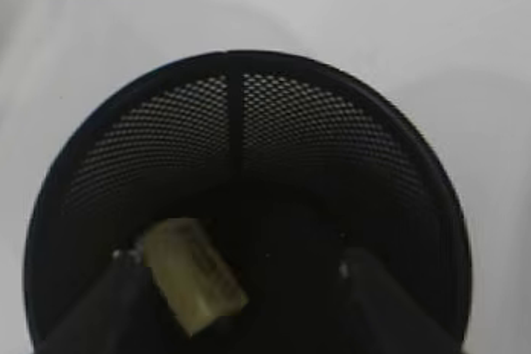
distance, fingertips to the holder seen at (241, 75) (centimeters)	5.0
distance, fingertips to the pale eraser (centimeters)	10.2
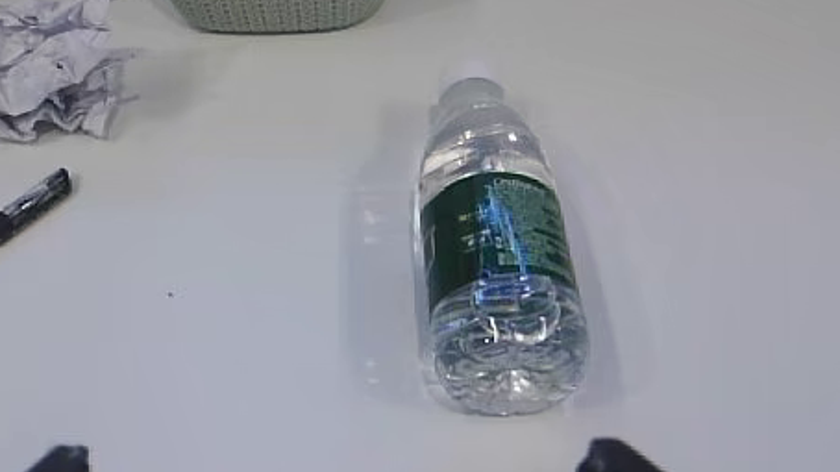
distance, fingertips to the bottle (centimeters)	23.3
